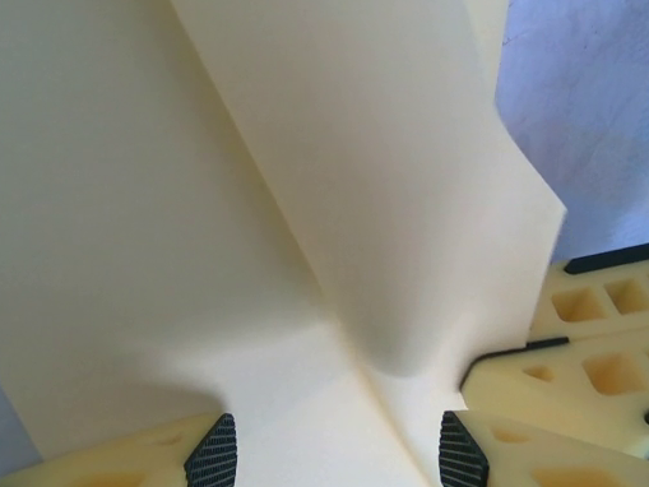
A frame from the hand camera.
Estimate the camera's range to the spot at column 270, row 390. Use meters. Maybe 0.097 m.
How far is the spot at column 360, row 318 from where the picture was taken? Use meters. Its depth is about 0.103 m.
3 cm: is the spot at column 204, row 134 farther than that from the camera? yep
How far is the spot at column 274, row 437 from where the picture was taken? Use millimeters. 103 mm from the camera.
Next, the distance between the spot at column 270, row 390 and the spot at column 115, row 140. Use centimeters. I get 5.7 cm.
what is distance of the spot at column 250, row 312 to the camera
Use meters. Roughly 0.087 m from the viewpoint.
